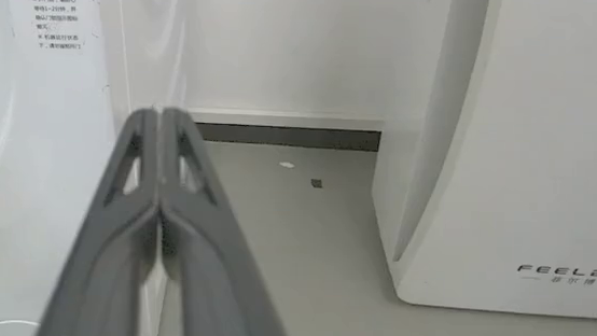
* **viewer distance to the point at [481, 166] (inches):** 23.9
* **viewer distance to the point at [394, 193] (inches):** 30.0
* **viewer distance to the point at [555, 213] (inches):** 25.7
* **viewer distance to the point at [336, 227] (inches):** 34.6
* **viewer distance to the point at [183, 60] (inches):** 31.6
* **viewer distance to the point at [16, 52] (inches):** 12.7
